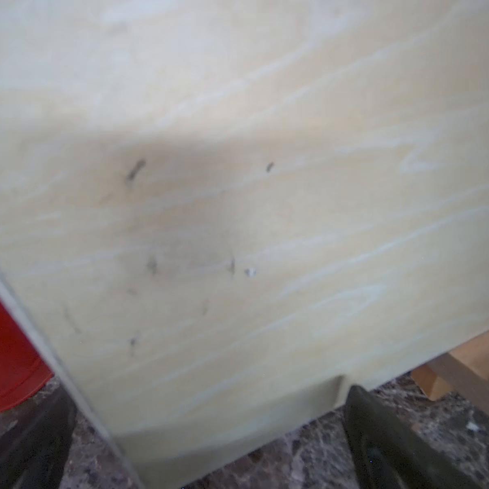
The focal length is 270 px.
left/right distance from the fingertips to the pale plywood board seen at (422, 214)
Right 59 mm.
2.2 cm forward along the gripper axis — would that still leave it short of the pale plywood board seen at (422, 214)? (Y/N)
N.
